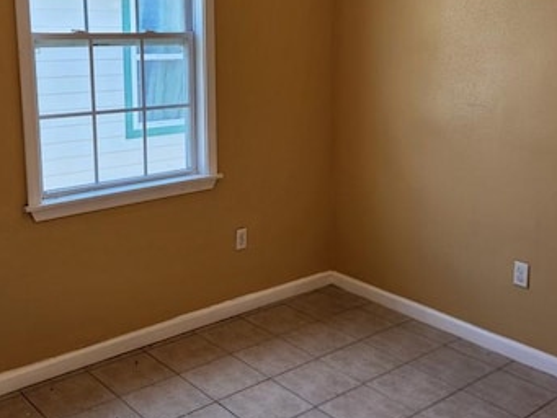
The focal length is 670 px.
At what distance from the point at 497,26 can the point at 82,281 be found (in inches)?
82.3

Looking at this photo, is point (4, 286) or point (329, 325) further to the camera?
point (329, 325)

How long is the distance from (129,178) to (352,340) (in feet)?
4.21

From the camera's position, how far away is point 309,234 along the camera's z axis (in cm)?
373

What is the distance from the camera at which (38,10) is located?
255cm

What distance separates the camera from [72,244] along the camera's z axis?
2.82m

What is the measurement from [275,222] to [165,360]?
918 millimetres

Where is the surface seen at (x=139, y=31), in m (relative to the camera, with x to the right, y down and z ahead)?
(-0.61, -0.78, 2.86)

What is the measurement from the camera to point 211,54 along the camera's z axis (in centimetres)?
303

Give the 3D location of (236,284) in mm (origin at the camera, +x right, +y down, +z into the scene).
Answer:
(-217, 380, 3456)

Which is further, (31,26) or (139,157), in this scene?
(139,157)

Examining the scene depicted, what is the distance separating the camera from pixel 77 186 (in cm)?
282

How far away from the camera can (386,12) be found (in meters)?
3.25

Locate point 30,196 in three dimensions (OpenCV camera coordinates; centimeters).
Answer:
(-98, -5, 262)

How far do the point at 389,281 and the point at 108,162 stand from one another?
159 centimetres

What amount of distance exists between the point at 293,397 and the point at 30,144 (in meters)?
1.44

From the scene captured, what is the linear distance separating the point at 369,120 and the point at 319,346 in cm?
117

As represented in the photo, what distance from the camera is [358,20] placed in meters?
3.39

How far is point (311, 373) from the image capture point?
9.64ft

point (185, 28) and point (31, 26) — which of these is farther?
point (185, 28)

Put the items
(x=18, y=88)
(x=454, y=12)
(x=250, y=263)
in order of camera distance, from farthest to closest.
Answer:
(x=250, y=263) > (x=454, y=12) > (x=18, y=88)

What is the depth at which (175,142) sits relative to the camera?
3.12 metres

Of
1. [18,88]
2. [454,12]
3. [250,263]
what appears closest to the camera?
[18,88]
